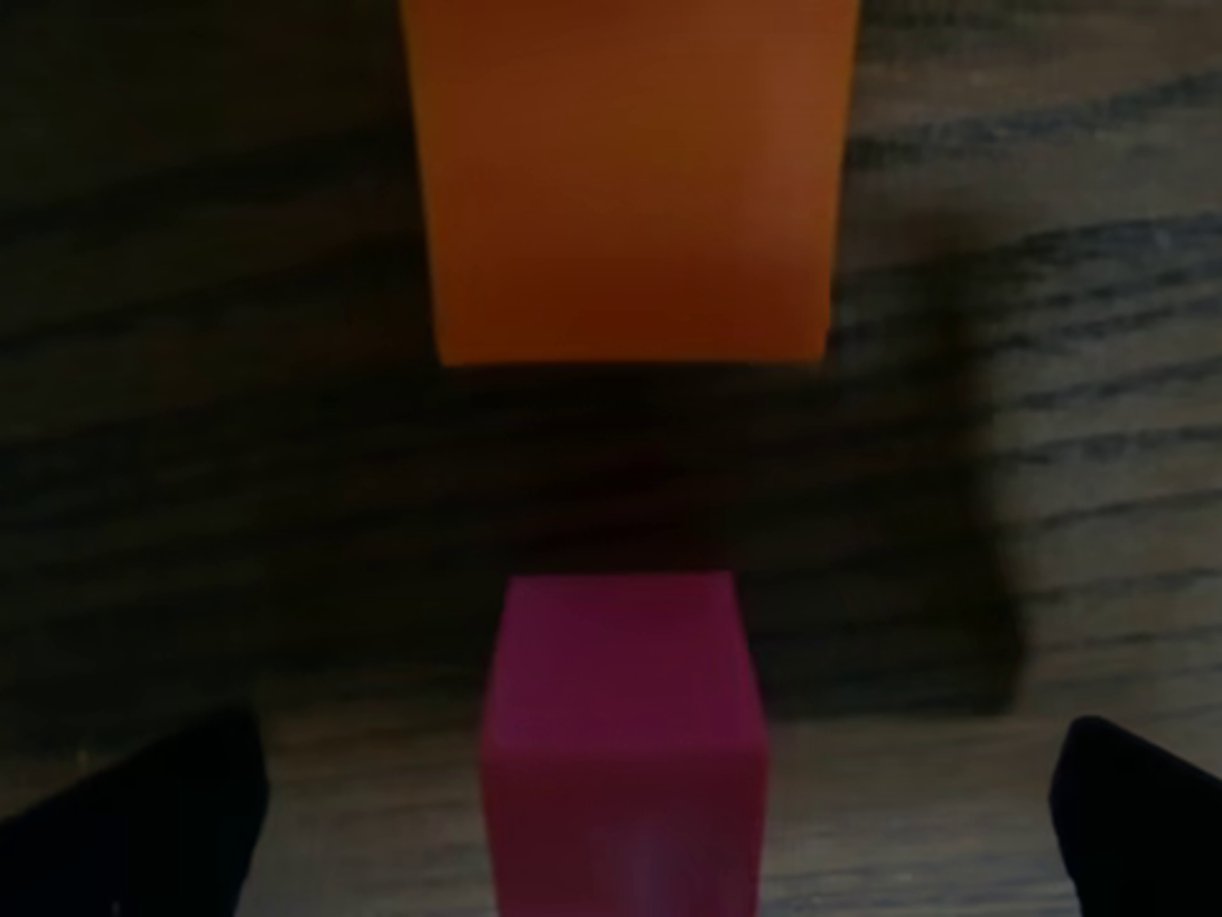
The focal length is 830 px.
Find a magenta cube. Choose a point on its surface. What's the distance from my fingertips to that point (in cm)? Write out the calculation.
Where the fingertips would meet: pixel (650, 765), depth ≈ 9.6 cm
Magenta cube: pixel (622, 739), depth ≈ 7.0 cm
Forward = object depth - fingertip depth = 7.0 - 9.6 = -2.6 cm
Right of the fingertips ≈ -0.3 cm
Down from the fingertips ≈ -1.2 cm
Distance = sqrt(forward^2 + right^2 + down^2) = sqrt((-2.6)^2 + (-0.3)^2 + (-1.2)^2) = 2.9 cm
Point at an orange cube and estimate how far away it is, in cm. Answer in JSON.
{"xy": [632, 177], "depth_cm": 5.0}
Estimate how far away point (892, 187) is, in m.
0.077
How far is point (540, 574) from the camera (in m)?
0.095
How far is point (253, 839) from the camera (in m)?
0.097
